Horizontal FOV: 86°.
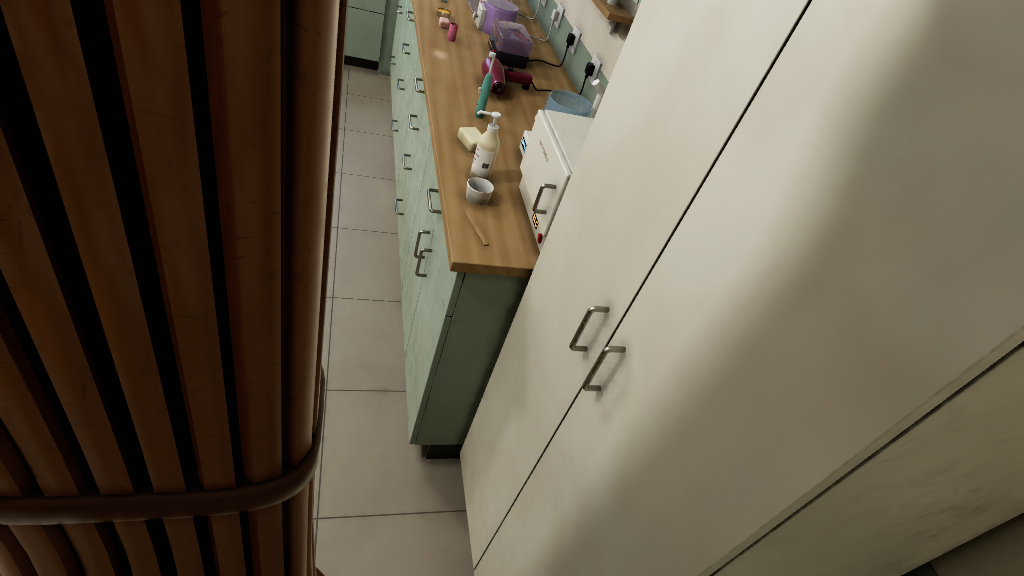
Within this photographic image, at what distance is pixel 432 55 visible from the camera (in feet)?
6.656

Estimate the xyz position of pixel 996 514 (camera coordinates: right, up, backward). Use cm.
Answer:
(59.6, -27.9, -68.2)

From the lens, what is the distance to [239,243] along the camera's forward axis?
0.374 m

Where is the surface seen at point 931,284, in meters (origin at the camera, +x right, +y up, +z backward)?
(0.320, 0.003, -0.422)

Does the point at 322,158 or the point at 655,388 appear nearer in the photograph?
the point at 322,158

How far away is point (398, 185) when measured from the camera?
8.633ft

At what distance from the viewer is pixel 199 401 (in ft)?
1.559

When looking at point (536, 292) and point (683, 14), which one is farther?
point (536, 292)

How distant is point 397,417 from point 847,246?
165.6 centimetres

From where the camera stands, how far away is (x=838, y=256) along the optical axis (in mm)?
502

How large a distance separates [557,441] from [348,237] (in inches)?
69.02

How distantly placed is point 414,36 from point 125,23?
240.7cm

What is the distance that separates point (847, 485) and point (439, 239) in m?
1.164

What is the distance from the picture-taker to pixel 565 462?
3.344 ft

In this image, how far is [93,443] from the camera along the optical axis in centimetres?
48.8

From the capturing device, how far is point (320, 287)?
46.9 centimetres

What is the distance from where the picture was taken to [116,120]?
0.319 m

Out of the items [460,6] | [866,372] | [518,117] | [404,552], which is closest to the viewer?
[866,372]

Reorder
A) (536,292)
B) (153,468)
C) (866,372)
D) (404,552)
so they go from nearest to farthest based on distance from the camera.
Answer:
1. (866,372)
2. (153,468)
3. (536,292)
4. (404,552)

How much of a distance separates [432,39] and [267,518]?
1.930 meters

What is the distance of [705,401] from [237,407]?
0.511m

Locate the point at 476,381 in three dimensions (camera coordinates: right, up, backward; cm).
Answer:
(-10.1, -26.6, -157.6)

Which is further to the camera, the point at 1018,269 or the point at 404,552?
the point at 404,552
